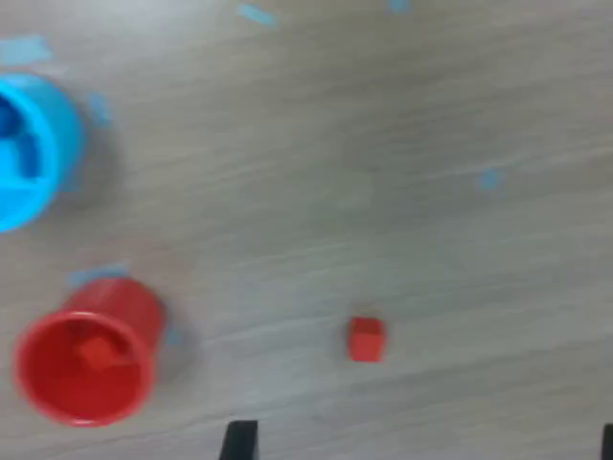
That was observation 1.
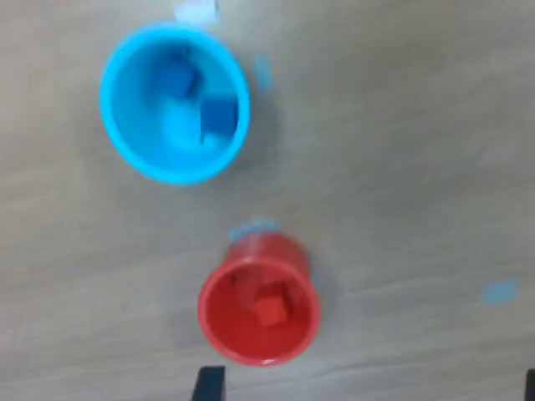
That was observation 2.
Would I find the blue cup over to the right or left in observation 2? left
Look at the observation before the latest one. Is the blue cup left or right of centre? left
